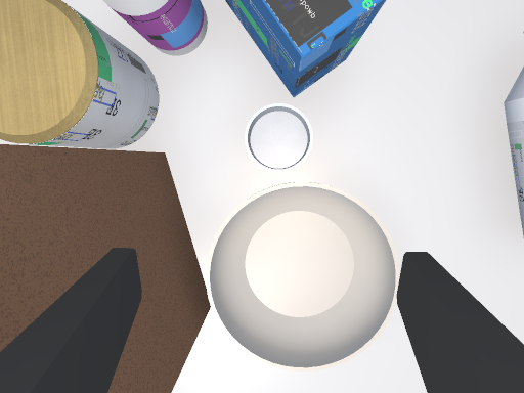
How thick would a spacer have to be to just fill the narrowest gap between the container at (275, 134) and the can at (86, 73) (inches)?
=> 2.7 inches
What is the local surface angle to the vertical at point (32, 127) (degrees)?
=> 90 degrees
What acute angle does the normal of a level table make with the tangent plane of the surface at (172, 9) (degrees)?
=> 0 degrees
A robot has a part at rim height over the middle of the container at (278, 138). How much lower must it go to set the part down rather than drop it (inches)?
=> 1.0 inches
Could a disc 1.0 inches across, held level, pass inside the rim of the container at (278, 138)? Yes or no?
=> yes
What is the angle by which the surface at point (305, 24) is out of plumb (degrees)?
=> 90 degrees
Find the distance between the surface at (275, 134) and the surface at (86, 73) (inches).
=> 5.5 inches
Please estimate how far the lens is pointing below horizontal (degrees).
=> 84 degrees
